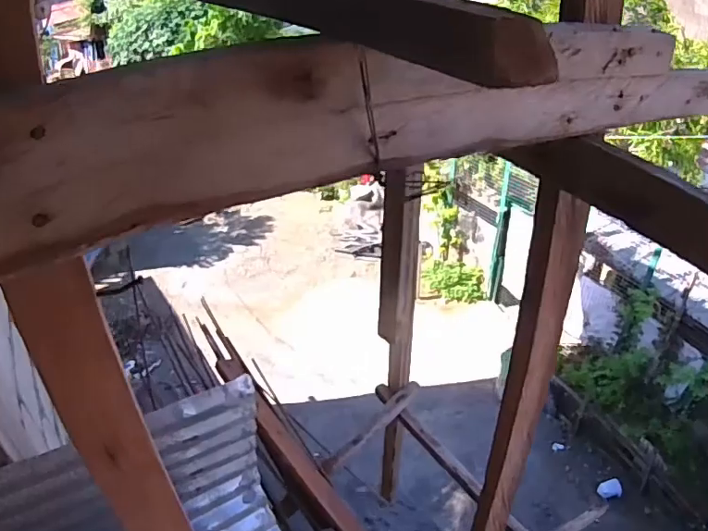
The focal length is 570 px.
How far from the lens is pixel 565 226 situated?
690mm

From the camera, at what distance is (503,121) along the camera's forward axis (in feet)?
1.66

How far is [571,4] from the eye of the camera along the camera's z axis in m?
0.54

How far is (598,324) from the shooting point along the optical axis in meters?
6.27

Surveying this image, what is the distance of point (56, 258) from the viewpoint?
35.2cm

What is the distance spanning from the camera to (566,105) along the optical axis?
1.774 ft

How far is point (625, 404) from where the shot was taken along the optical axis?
5.36 meters

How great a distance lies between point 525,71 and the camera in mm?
306

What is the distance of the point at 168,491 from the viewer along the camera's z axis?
547 millimetres
